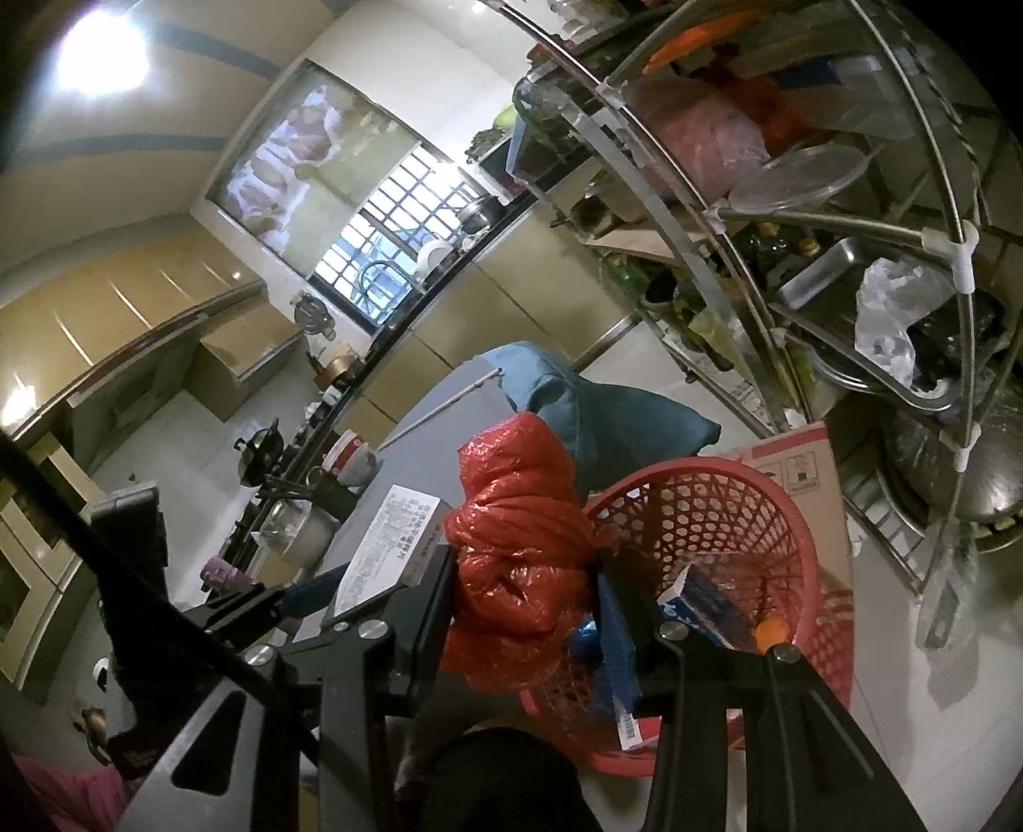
In reality, the red plastic bag located at (x=520, y=532) is 3.7 cm wide.
The distance between the lens and the white box located at (x=403, y=536) is 20.5 cm.
In this image, the depth of the red plastic bag located at (x=520, y=532) is roughly 10.3 cm.
